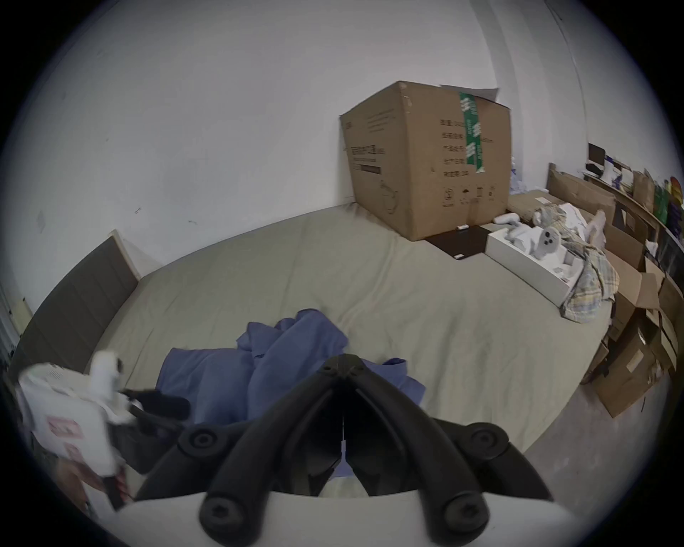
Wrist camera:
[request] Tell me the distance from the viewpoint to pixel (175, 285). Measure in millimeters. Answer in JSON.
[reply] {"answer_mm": 679}
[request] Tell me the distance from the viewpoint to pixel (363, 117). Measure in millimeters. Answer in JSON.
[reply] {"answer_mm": 642}
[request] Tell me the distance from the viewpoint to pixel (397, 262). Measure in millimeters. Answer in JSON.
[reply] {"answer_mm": 543}
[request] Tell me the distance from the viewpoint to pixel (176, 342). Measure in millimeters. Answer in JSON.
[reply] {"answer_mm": 406}
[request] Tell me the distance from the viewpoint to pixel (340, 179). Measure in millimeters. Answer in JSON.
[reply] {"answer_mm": 1043}
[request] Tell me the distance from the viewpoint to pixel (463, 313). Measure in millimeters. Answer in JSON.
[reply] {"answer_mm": 361}
